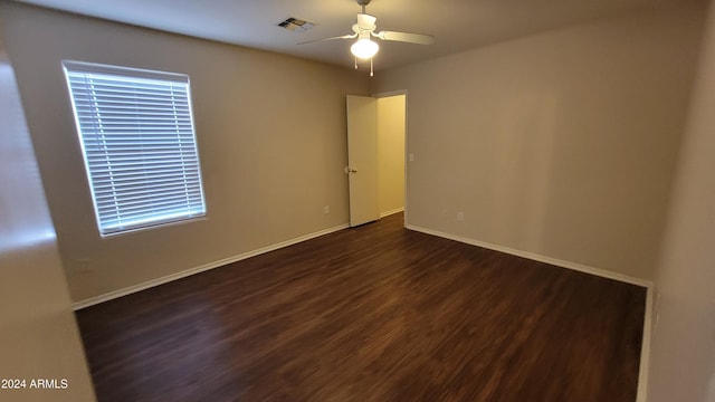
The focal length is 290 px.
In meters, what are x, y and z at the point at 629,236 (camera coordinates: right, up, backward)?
(2.61, -0.34, -2.79)

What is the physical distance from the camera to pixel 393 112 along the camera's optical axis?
5.36 meters

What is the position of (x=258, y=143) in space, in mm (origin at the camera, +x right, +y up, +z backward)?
(-1222, 711, -3586)

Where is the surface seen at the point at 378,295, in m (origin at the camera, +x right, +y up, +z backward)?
(0.19, -0.87, -2.67)

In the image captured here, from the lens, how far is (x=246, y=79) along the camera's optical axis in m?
3.39

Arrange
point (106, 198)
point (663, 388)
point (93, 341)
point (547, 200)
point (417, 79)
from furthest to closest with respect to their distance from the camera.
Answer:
point (417, 79) > point (547, 200) > point (106, 198) > point (93, 341) > point (663, 388)

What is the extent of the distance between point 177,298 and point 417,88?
12.8 feet

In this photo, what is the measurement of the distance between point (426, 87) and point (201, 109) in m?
2.88

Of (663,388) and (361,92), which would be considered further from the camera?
(361,92)

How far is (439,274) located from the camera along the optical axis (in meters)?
3.07

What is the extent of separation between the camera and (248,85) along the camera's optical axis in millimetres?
3418

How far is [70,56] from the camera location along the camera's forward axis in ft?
7.79

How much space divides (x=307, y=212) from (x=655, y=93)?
3.89m

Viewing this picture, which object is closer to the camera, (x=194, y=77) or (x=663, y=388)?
(x=663, y=388)

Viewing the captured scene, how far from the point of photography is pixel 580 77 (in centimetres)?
287

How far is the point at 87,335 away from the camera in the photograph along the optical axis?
7.22 feet

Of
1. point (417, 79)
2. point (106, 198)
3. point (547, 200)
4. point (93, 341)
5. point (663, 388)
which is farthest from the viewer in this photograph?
point (417, 79)

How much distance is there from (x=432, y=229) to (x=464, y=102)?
6.03 ft

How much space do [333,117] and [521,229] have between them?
2.94m

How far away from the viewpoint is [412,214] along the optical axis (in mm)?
4594

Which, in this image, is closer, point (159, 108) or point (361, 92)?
point (159, 108)

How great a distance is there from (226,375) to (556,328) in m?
2.34

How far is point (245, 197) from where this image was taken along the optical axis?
11.6 feet
